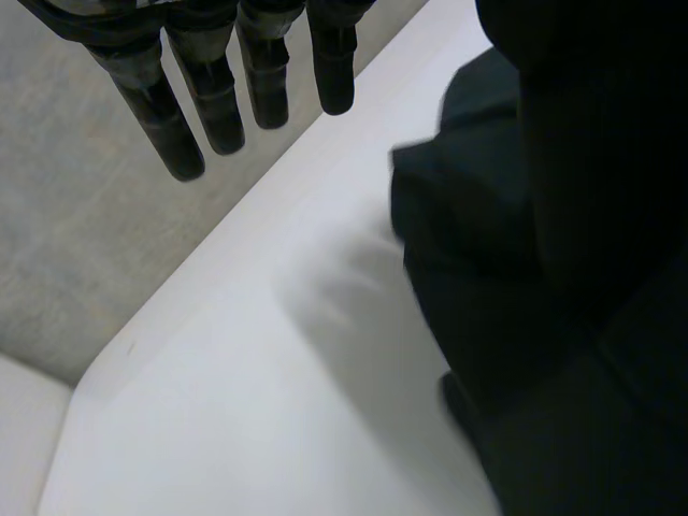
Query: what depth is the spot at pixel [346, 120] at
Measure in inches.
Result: Roughly 17.4 in
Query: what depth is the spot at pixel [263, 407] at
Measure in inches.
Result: Roughly 8.6 in
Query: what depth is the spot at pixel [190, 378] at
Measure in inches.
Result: Roughly 11.8 in
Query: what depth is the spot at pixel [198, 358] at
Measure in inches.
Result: Roughly 12.3 in
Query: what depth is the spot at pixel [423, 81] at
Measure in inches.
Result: Roughly 14.5 in
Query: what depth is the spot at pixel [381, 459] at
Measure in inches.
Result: Roughly 6.0 in
